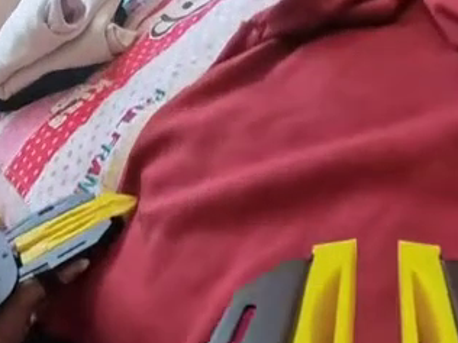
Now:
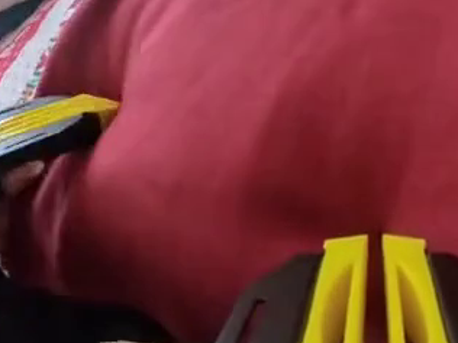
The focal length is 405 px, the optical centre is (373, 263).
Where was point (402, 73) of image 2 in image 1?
out of view
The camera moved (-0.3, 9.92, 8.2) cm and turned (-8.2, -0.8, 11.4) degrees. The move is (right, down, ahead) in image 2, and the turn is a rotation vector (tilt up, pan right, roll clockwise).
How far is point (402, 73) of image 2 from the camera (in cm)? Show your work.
In image 1: out of view, so can't triangulate
Depth by eye: about 17.2 cm
